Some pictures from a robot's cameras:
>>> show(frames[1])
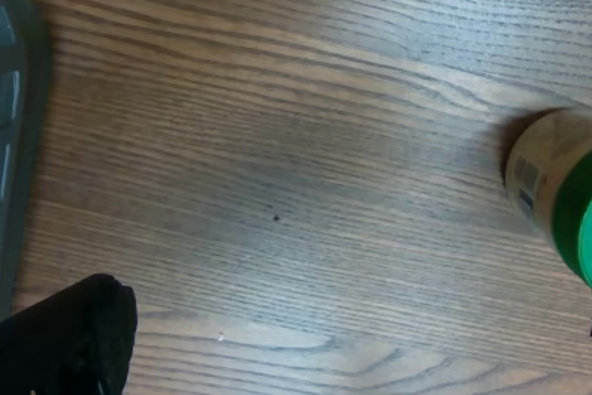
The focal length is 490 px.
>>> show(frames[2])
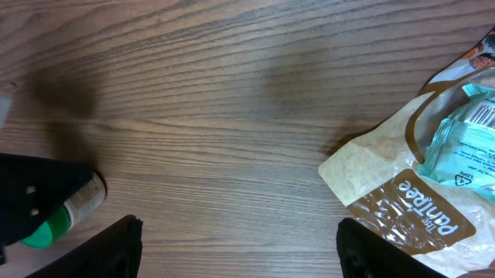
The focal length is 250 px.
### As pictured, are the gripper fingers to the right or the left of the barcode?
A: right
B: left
B

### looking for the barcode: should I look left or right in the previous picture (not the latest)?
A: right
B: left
A

